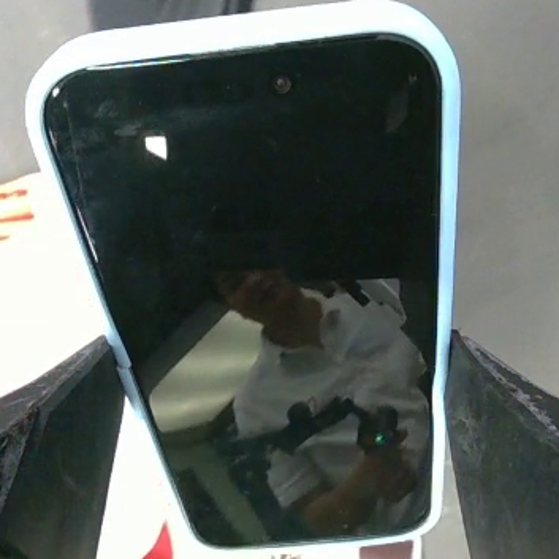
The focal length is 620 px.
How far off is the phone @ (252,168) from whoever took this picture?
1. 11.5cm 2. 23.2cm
1.
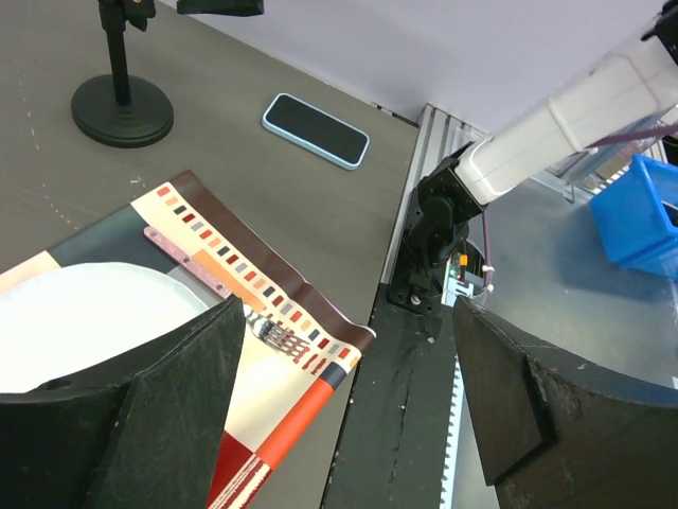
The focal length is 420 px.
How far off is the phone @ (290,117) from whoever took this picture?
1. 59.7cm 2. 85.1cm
1.
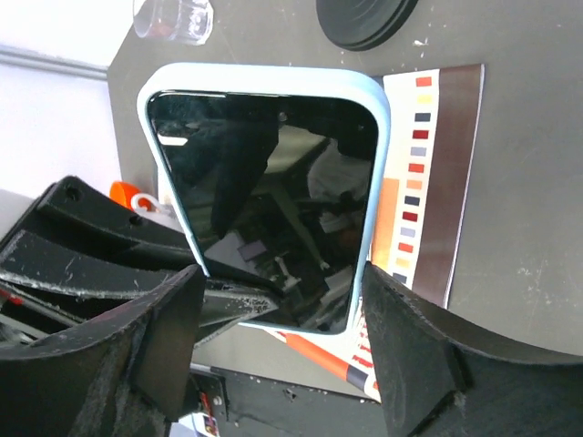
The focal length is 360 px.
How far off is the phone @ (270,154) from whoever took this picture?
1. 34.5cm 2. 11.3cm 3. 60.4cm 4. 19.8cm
2.
